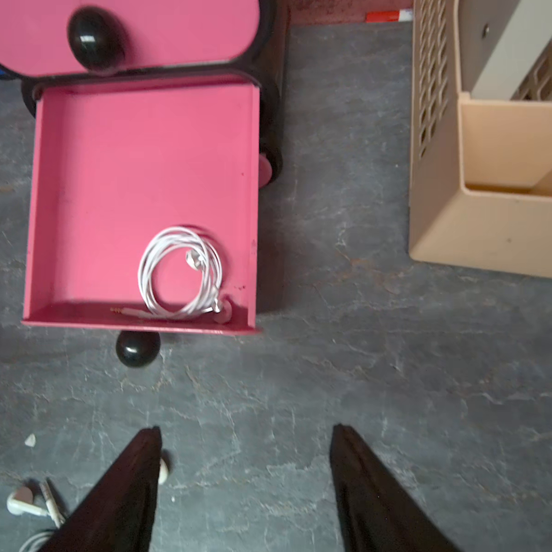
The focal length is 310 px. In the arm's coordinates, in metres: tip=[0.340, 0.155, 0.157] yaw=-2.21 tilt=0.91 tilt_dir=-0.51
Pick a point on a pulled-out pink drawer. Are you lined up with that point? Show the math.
Pulled-out pink drawer: pixel (117, 192)
Going straight down, the gripper lands at: (275, 434)
Offset right in the picture ≈ -0.115 m
Offset up in the picture ≈ 0.163 m
Picture right, in the arm's axes = (cos(yaw), sin(yaw)) = (cos(-2.21), sin(-2.21)) = (-0.597, -0.803)
Picture up, in the arm's axes = (-sin(yaw), cos(yaw)) = (0.803, -0.597)
Move = offset right × picture right + offset up × picture up = -0.115 × (-0.597, -0.803) + 0.163 × (0.803, -0.597) = (0.200, -0.005) m
Target = tip + move = (0.340, 0.155) + (0.200, -0.005) = (0.540, 0.150) m
Distance to move = √(0.200² + (-0.005)²) = 0.200 m
Lined up (within 0.02 m)? 0.200 ≥ 0.02, so no
